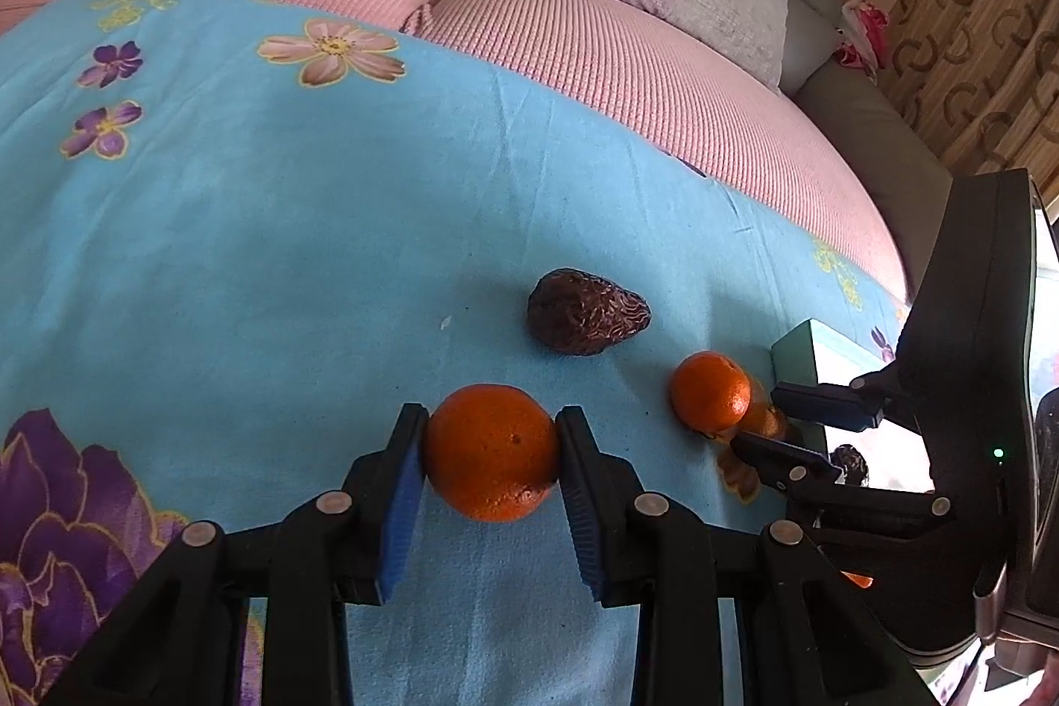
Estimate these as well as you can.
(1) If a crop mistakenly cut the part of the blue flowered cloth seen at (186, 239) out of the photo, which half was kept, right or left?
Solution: Right.
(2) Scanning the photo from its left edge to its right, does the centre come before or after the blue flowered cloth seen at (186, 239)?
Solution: After.
